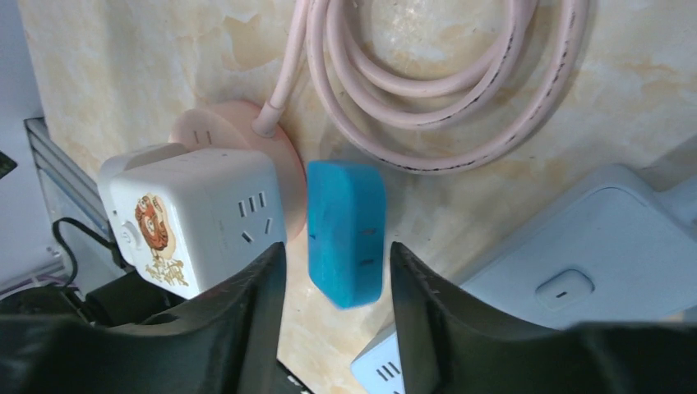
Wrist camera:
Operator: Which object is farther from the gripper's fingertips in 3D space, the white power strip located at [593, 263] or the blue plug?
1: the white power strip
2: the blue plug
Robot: 1: the white power strip
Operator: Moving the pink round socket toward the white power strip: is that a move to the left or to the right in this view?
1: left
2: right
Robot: 2: right
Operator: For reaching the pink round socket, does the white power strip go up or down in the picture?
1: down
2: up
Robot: 2: up
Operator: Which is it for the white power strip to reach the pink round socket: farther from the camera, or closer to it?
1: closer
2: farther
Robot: 2: farther
